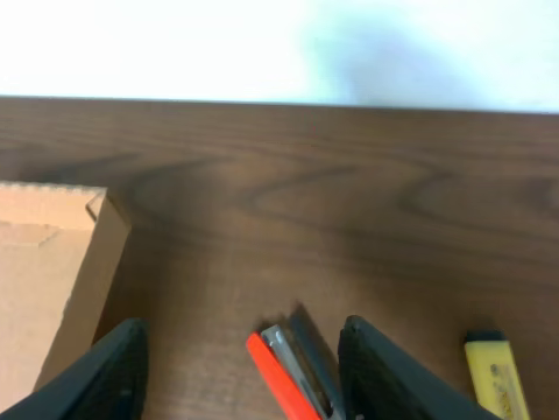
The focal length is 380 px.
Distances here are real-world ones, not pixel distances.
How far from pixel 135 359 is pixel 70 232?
0.574ft

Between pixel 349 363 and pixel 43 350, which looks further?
pixel 43 350

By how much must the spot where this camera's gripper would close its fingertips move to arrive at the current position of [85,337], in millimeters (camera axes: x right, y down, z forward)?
(-89, 31, 89)

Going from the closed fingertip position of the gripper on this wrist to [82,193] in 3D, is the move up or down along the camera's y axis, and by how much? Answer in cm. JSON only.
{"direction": "up", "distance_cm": 4.4}

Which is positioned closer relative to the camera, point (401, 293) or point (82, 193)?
point (82, 193)

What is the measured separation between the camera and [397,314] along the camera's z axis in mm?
282

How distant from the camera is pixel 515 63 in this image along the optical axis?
12.03 inches

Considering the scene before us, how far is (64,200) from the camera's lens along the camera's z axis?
0.680 ft

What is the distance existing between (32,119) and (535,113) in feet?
1.591

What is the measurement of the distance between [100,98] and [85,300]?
276 millimetres

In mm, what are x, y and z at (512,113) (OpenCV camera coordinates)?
(201, -84, 348)

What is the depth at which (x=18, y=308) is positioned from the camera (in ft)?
0.651

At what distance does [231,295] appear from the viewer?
291 mm

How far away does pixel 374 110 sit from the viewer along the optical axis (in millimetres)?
358

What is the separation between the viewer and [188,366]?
0.270 m

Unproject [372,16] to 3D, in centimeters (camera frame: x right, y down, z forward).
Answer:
(6.6, -13.8, 27.7)

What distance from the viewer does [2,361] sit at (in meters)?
0.183

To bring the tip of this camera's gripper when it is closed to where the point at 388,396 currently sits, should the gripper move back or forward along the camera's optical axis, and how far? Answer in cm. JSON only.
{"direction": "back", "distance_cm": 2.8}

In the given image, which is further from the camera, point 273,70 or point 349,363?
point 273,70

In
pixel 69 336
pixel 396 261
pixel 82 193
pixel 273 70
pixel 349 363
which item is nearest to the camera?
pixel 349 363

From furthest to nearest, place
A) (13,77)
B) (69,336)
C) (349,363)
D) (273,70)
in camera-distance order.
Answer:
(13,77) → (273,70) → (69,336) → (349,363)

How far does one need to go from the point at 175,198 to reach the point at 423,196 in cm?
20.8

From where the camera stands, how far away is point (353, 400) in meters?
0.084

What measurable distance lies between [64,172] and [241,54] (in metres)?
0.203

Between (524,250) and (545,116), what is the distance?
129 mm

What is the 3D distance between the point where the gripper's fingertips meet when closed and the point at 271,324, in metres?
0.193

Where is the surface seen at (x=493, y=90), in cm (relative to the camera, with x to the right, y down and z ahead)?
(17.6, -9.9, 33.1)
